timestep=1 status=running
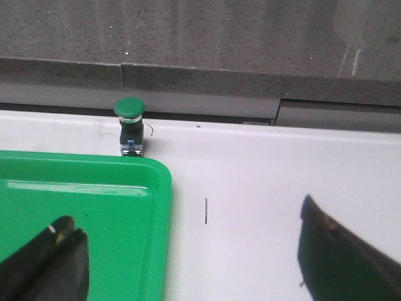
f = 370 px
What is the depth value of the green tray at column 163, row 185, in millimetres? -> 428 millimetres
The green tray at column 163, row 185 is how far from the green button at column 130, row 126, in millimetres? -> 89 millimetres
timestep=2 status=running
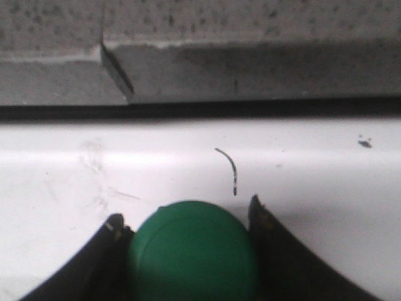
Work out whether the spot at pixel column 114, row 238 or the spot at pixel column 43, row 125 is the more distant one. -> the spot at pixel column 43, row 125
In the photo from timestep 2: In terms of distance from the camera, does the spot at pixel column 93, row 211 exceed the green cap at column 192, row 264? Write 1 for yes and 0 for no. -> 1
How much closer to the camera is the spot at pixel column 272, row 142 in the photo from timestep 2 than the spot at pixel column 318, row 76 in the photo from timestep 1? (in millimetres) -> 292 millimetres
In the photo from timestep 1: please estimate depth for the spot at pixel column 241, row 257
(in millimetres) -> 399 millimetres
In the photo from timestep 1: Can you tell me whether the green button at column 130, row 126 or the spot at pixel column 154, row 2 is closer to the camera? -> the green button at column 130, row 126
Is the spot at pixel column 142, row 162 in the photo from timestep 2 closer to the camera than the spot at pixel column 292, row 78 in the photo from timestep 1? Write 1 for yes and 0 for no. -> 1
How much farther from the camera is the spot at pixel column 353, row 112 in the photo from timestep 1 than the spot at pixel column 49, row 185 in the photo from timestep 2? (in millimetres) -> 341 millimetres
